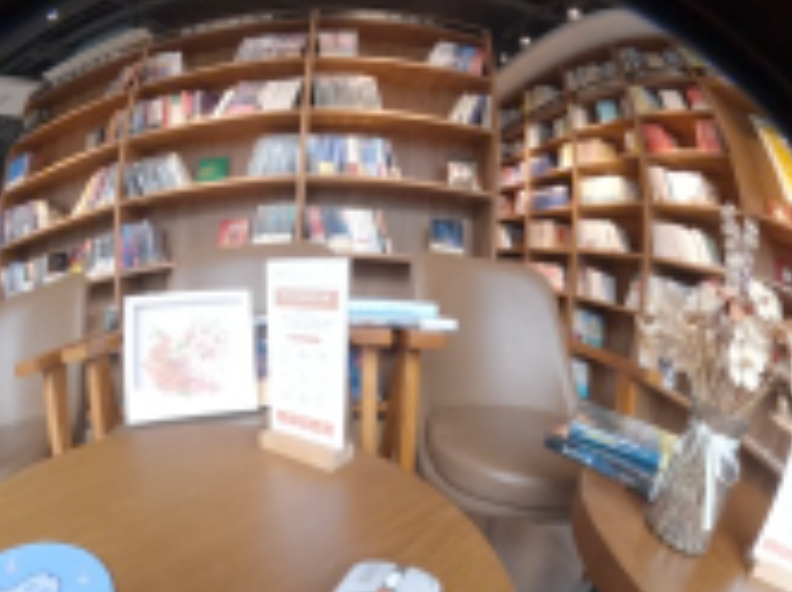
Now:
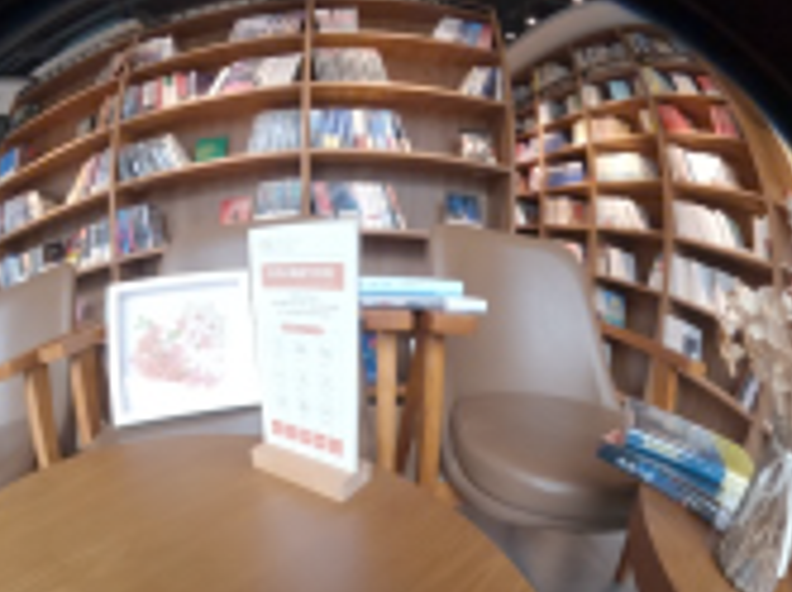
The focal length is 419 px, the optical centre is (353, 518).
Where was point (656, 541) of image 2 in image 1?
[589, 507]
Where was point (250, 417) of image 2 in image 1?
[250, 418]
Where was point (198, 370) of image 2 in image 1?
[202, 377]
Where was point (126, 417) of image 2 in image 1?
[137, 417]
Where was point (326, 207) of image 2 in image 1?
[318, 231]
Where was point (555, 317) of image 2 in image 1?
[525, 336]
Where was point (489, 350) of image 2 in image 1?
[462, 366]
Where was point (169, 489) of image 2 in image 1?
[192, 462]
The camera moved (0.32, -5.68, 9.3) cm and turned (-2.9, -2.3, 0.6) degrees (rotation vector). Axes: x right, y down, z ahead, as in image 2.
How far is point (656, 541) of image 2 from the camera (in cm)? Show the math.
Same point in image 1: (589, 507)
Lens distortion: too large to triangulate
Depth by eye ≈ 29.7 cm
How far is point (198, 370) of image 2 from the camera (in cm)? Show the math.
Same point in image 1: (202, 377)
Lens distortion: too large to triangulate
Depth by eye ≈ 71.7 cm
